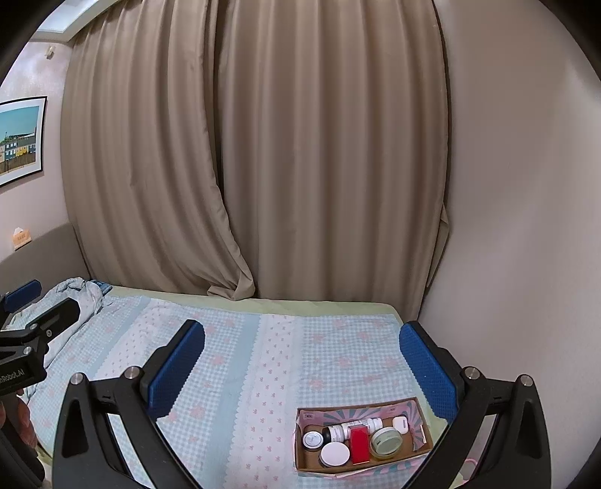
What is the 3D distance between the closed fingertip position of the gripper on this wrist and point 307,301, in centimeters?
94.9

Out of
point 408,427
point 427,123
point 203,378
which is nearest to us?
point 408,427

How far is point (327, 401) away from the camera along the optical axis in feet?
1.87

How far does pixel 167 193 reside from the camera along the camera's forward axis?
84.5cm

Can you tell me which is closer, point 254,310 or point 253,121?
point 253,121

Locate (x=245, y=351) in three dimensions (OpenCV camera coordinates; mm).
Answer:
(-198, 343, 758)

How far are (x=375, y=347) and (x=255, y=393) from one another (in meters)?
0.45

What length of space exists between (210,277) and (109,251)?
707 millimetres

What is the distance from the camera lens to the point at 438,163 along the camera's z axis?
76.4cm

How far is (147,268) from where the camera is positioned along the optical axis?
1019 millimetres

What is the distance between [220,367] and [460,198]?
3.593ft

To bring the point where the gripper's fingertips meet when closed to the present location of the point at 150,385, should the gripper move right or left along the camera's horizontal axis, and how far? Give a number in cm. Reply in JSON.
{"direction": "left", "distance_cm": 5.2}

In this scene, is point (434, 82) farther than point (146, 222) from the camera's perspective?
No

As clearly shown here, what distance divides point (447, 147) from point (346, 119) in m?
0.48

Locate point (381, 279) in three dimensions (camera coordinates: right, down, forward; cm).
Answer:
(37.7, 11.4, 103.3)

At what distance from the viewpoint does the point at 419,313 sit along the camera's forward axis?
40.89 inches

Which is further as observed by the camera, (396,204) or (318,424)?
(396,204)

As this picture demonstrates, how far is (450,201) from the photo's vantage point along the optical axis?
0.81m

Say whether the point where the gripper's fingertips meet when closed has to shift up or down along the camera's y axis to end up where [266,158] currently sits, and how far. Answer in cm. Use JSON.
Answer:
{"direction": "up", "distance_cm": 40.0}

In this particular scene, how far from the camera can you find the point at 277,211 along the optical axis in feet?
3.00

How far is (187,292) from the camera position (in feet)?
3.71

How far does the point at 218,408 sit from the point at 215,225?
2.255 ft

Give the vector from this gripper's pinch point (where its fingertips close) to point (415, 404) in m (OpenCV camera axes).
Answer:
(0.296, 0.351, 0.324)

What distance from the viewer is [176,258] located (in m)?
1.01

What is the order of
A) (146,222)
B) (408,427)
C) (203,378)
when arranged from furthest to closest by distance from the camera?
1. (146,222)
2. (203,378)
3. (408,427)

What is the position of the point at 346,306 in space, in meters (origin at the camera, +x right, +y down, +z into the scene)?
(0.205, 0.233, 1.019)

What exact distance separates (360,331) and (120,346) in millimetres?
989
